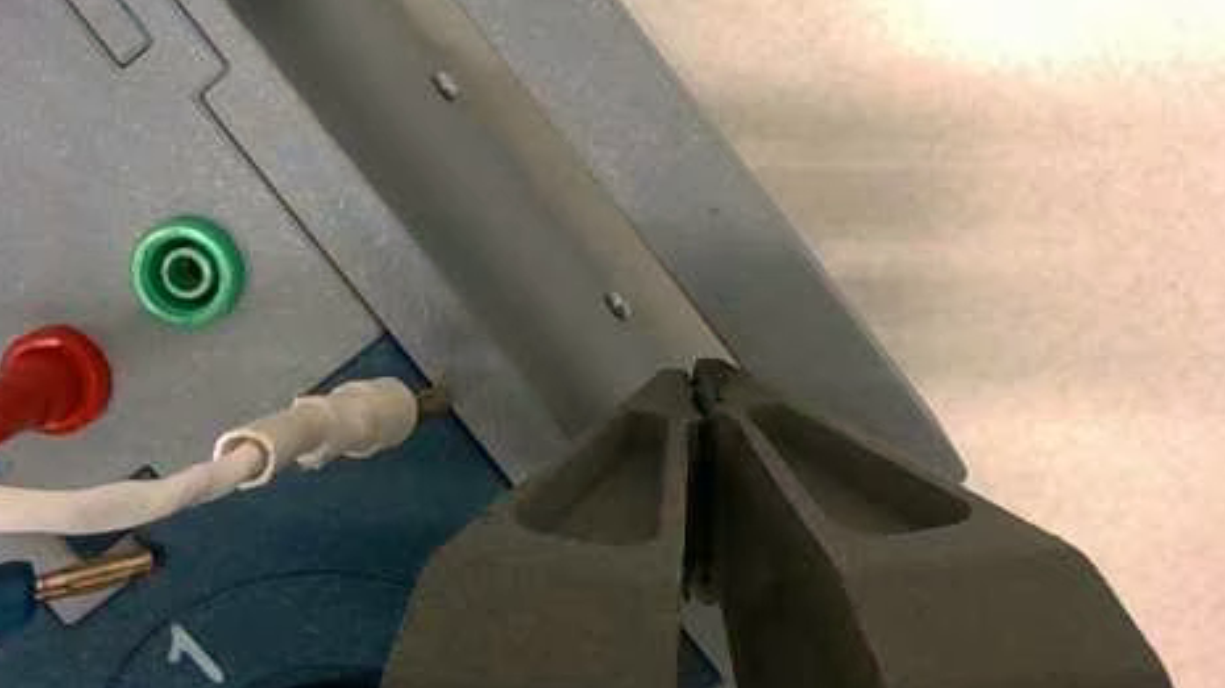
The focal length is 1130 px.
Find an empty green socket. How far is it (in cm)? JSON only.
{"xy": [185, 275], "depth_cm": 13.9}
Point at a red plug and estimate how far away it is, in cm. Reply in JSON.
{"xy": [3, 386], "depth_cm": 13.4}
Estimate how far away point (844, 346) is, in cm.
13.6
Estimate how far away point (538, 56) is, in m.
0.13
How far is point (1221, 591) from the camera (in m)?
0.23
